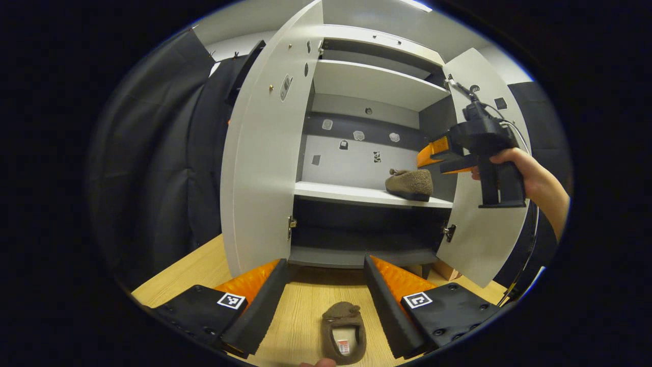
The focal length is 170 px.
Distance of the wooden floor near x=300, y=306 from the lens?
From the lens, the wooden floor near x=300, y=306 is about 12.1 inches away.

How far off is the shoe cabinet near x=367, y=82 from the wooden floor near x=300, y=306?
Straight-line distance, the wooden floor near x=300, y=306 to the shoe cabinet near x=367, y=82: 34.7 inches.

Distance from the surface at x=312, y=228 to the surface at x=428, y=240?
The direct distance between the surface at x=428, y=240 and the surface at x=312, y=228 works out to 17.9 inches.

